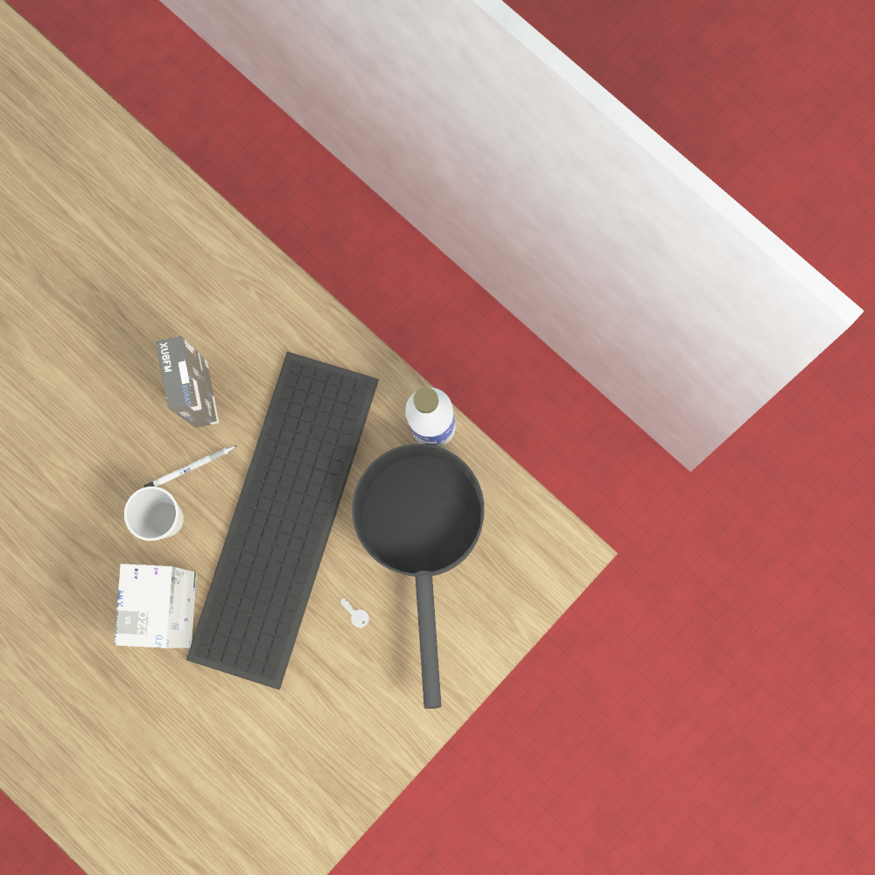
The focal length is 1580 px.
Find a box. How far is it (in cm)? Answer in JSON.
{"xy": [155, 606], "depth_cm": 194.5}
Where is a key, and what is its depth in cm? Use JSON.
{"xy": [356, 614], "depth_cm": 209.4}
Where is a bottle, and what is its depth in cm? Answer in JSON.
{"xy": [430, 416], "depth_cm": 194.1}
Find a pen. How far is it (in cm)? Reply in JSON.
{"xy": [190, 466], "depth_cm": 212.3}
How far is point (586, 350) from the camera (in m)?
2.630
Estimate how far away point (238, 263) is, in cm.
216.7
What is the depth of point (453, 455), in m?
2.025
